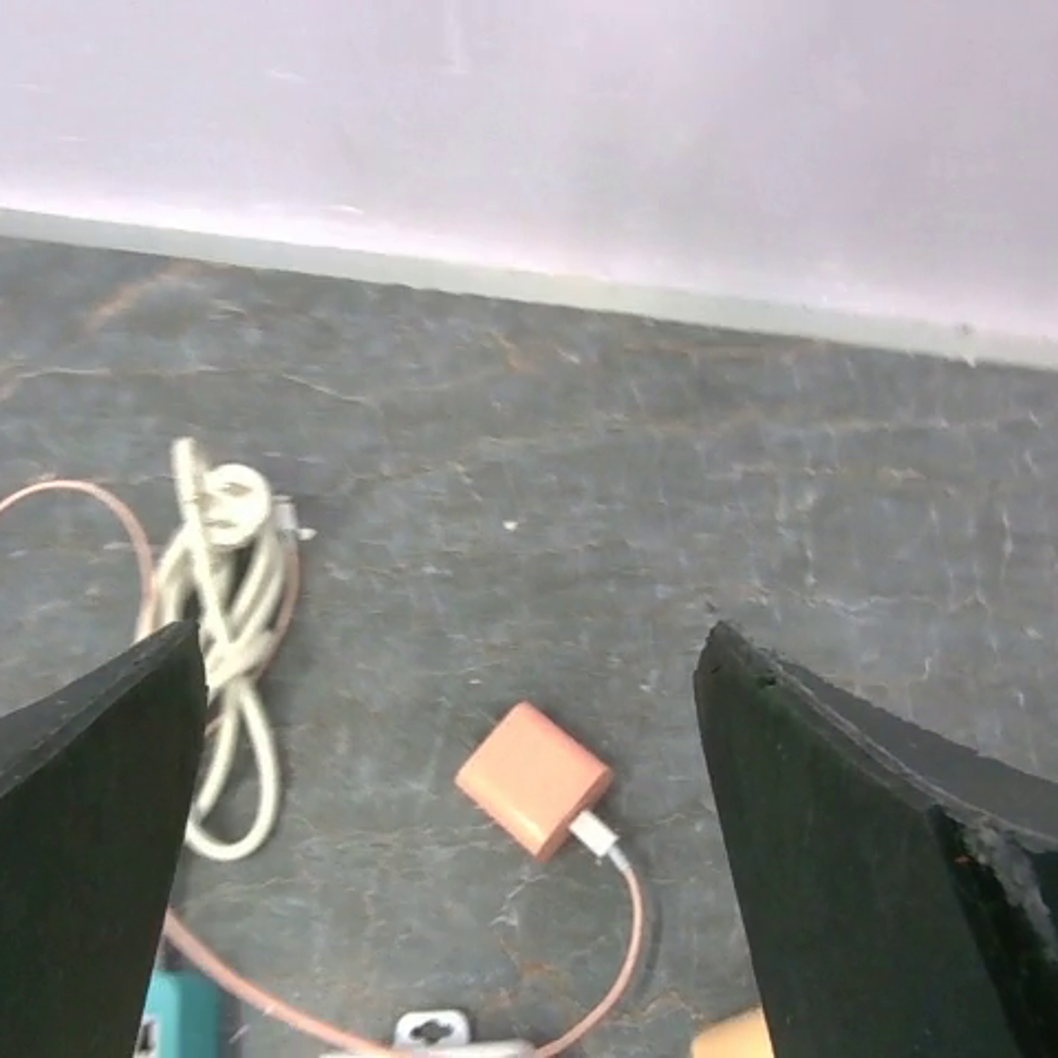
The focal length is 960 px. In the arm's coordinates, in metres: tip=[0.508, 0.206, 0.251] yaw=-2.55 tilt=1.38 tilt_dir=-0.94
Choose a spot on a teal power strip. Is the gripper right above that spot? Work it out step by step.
Teal power strip: pixel (181, 997)
Going straight down, the gripper lands at: (588, 871)
Error right in the picture: about -0.147 m
Error up in the picture: about -0.043 m
Picture right, in the arm's axes = (cos(yaw), sin(yaw)) = (cos(-2.55), sin(-2.55)) = (-0.830, -0.558)
Picture up, in the arm's axes = (-sin(yaw), cos(yaw)) = (0.558, -0.830)
Move = error right * picture right + error up * picture up = -0.147 * (-0.830, -0.558) + (-0.043) * (0.558, -0.830) = (0.098, 0.118) m
Goal = tip + move = (0.508, 0.206) + (0.098, 0.118) = (0.606, 0.324) m
Length of the move = sqrt(0.098^2 + 0.118^2) = 0.153 m
Lined up (within 0.02 m)? 0.153 >= 0.02, so no
